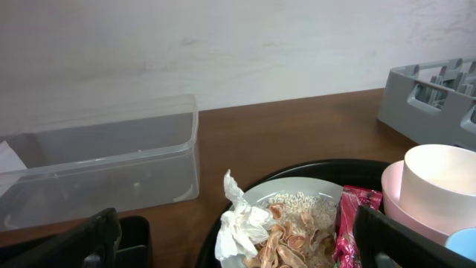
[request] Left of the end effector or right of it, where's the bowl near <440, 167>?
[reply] Right.
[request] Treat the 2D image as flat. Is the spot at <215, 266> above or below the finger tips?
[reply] Below.
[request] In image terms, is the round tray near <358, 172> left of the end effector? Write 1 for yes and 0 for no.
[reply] 0
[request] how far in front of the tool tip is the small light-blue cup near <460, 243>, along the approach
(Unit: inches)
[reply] Roughly 2 inches.
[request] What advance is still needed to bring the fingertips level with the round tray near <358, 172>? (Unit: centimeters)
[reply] Roughly 22 centimeters.
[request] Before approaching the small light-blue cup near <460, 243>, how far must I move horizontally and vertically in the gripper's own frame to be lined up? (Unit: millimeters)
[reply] Right: 159 millimeters; down: 72 millimeters.
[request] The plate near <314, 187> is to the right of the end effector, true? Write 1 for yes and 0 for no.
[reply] 1
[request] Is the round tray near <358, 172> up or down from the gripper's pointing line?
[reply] Down.
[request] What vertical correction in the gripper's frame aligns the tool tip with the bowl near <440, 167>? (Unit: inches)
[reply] Down: 3 inches.
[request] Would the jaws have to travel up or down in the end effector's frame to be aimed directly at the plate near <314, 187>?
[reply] Down.
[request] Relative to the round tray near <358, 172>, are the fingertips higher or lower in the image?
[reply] Lower.
